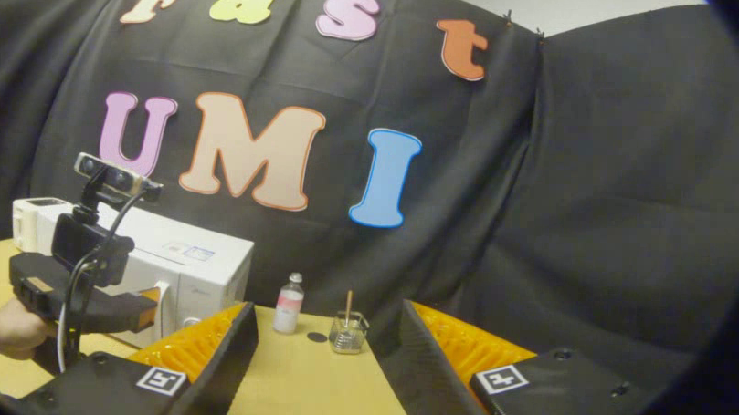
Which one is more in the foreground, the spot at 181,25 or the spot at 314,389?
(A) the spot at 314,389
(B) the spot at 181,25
(A) the spot at 314,389
